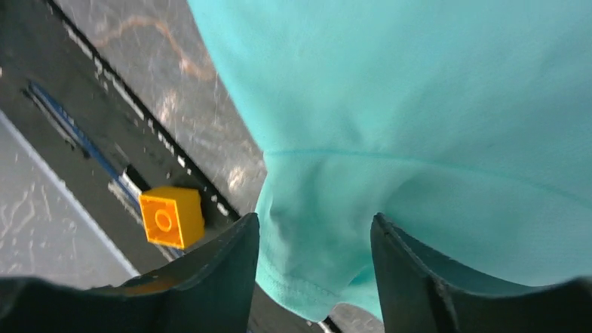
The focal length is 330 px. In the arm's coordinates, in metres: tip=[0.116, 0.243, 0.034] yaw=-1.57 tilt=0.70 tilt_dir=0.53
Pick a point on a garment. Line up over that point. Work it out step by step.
Garment: pixel (438, 112)
Where the gripper would land: (327, 207)
Gap right in the picture ≈ 0.047 m
Gap up in the picture ≈ 0.048 m
Picture right, in the arm's axes = (cos(yaw), sin(yaw)) = (cos(-1.57), sin(-1.57)) = (0.001, -1.000)
Picture up, in the arm's axes = (-sin(yaw), cos(yaw)) = (1.000, 0.001)
Move = gap right * picture right + gap up * picture up = 0.047 * (0.001, -1.000) + 0.048 * (1.000, 0.001) = (0.048, -0.047) m
New position = tip + move = (0.116, 0.243) + (0.048, -0.047) = (0.164, 0.196) m
Length of the move = sqrt(0.048^2 + (-0.047)^2) = 0.067 m
Lined up before moving (within 0.02 m)? 0.067 >= 0.02, so no
